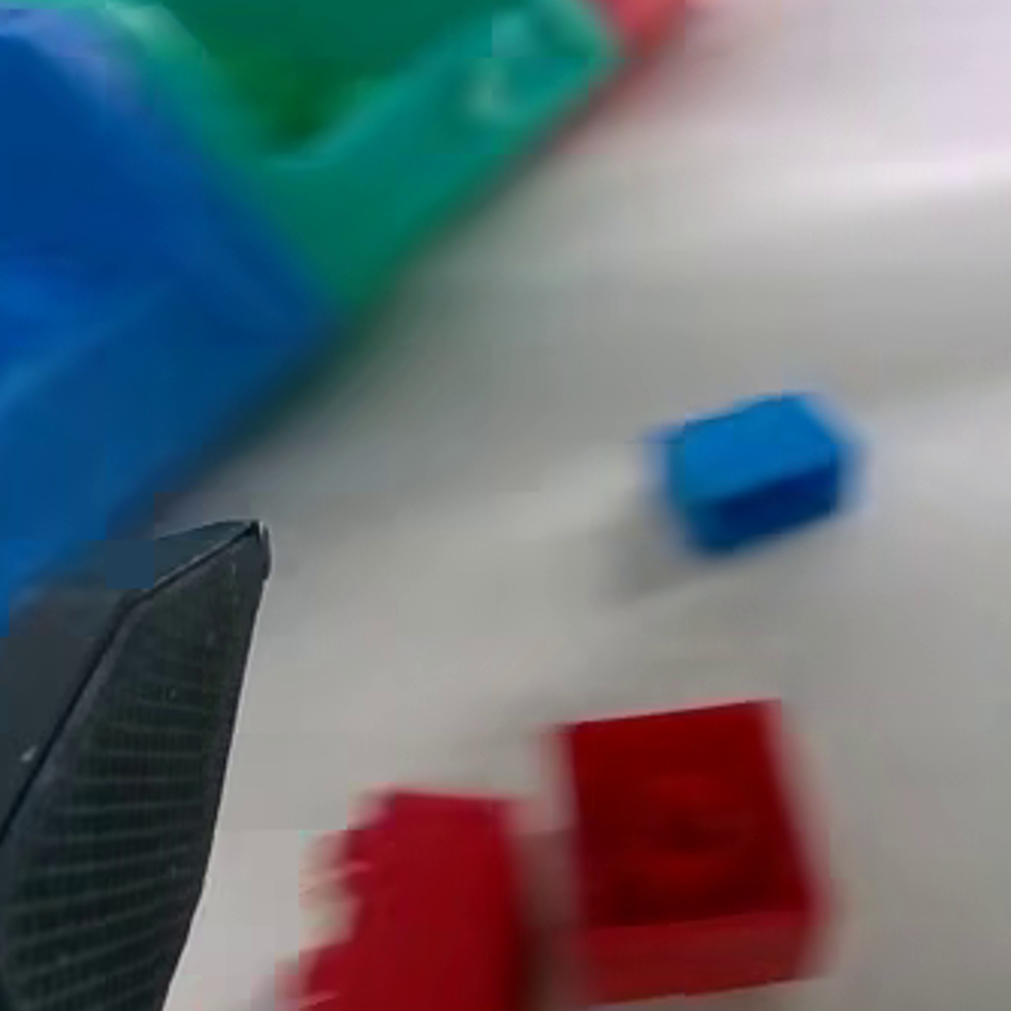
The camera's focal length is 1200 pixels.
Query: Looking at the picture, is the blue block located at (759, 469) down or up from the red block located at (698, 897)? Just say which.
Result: up
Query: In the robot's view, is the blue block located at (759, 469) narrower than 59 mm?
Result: yes
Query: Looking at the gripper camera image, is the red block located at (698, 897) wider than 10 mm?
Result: yes
